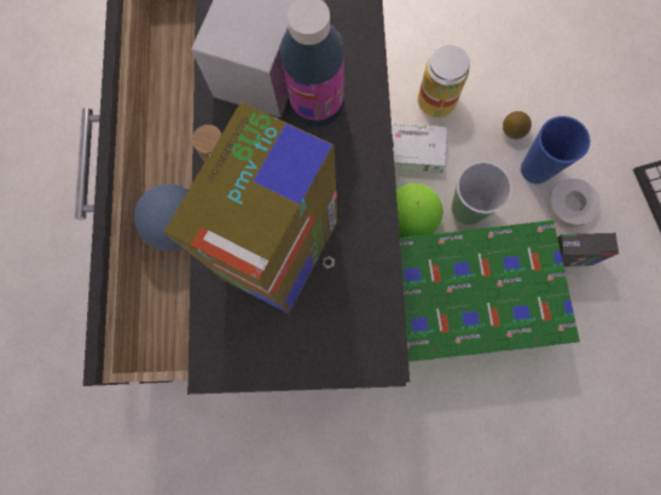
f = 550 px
> what depth is the point at (x=394, y=202) at
Report lengths in cm.
48.6cm
> Which is the more faraway one, the box seen at (x=486, y=291) or the cup seen at (x=480, y=192)?
The cup
> What distance separates the point at (x=184, y=306) from the camera, in cm?
55.2cm
> Along the viewing direction, how far away is the ball seen at (x=516, y=124), in cm?
82.6cm
> farther from camera: the bottle seen at (x=313, y=63) or the point at (x=336, y=406)?
The point at (x=336, y=406)
> Depth to the point at (x=399, y=192), please. Report lengths in cm.
78.2cm
> Give the range difference of the point at (x=168, y=73) relative to the point at (x=341, y=86). Report lengths in cm.
15.1cm
> Work out how far the point at (x=492, y=273) is from the camera's viewpoint. Report lengths in cm.
72.1cm
